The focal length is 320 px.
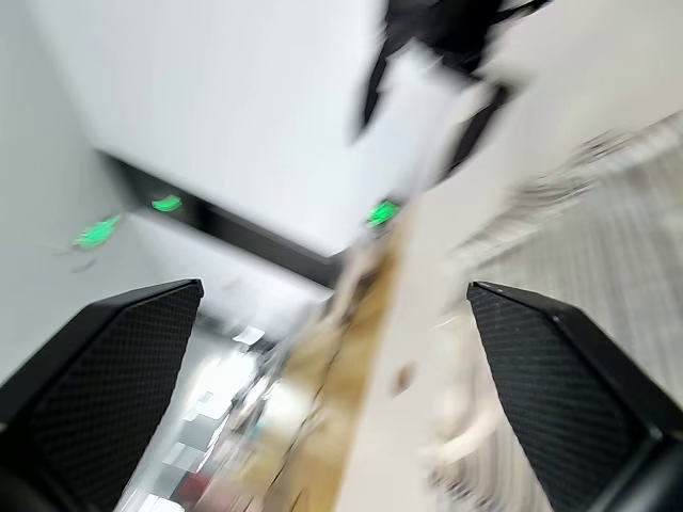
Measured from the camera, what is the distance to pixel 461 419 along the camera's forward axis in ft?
0.94

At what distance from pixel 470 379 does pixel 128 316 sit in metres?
0.30

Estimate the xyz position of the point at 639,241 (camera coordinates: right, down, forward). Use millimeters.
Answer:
(198, -21, 214)

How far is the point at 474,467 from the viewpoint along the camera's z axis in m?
0.25

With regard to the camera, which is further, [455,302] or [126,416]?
[455,302]

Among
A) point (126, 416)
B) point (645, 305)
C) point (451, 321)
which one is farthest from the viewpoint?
point (451, 321)

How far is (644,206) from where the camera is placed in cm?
22.3

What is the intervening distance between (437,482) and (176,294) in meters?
0.30

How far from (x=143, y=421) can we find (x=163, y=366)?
0.041 feet

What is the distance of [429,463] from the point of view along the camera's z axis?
311 millimetres

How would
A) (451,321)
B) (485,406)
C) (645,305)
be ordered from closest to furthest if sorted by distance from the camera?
1. (645,305)
2. (485,406)
3. (451,321)

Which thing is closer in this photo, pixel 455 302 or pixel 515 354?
pixel 515 354

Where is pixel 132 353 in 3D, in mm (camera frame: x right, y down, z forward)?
(-43, 16, 66)

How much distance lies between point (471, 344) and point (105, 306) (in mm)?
322

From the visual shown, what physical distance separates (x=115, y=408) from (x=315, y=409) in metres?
0.84

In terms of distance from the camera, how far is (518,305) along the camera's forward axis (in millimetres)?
73

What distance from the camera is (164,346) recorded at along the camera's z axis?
0.08 meters

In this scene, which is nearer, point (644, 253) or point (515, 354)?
point (515, 354)

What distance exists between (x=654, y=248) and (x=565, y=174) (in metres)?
0.14

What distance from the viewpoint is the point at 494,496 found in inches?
8.80

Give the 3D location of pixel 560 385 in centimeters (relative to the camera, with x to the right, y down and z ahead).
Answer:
(4.1, 2.1, 6.0)

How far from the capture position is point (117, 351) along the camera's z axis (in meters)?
0.06

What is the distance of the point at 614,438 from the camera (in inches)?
1.92
